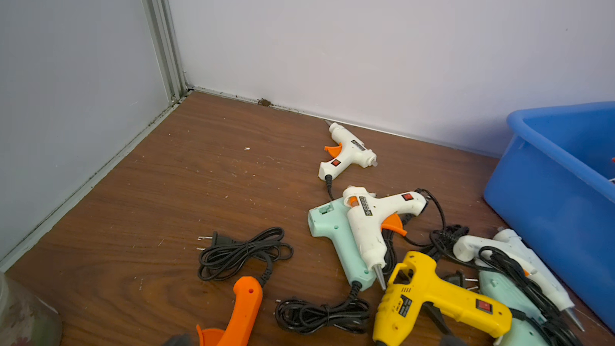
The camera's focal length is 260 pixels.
Say the depth of the yellow glue gun seen at (x=429, y=295). Report lengths in cm. Round it. Just the number.
26
What is the remaining forward travel for the fingers to reach the orange glue gun seen at (x=232, y=344) in cm? Round it. Just the number.
8
Identify whether the orange glue gun seen at (x=232, y=344) is left or right of the gripper in the image.
left
left/right distance from the fingertips to the yellow glue gun seen at (x=429, y=295)
Report lengths in cm. Round it.
right: 12
